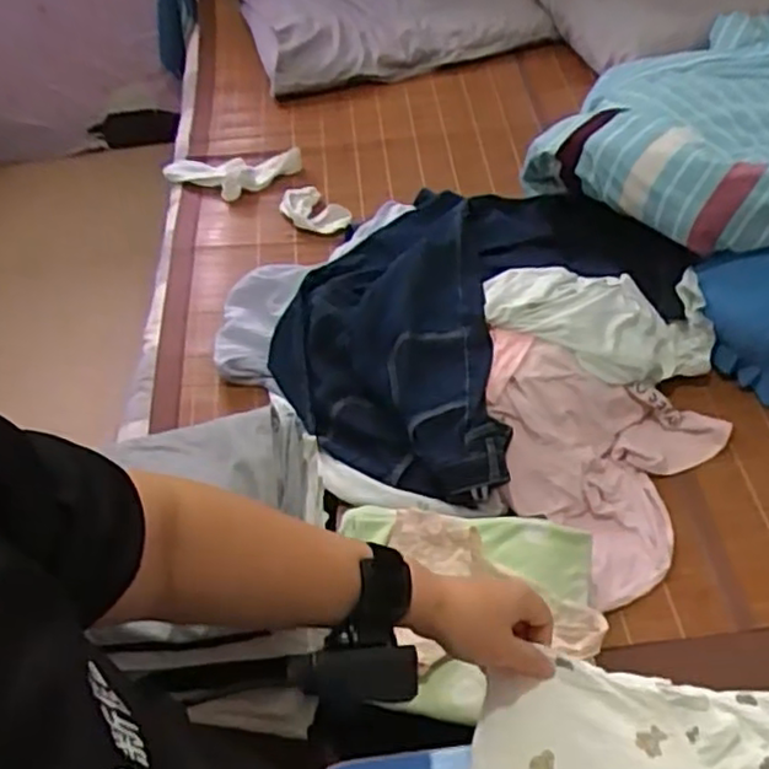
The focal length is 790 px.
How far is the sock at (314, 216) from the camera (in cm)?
149.4
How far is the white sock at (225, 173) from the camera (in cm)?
157.2
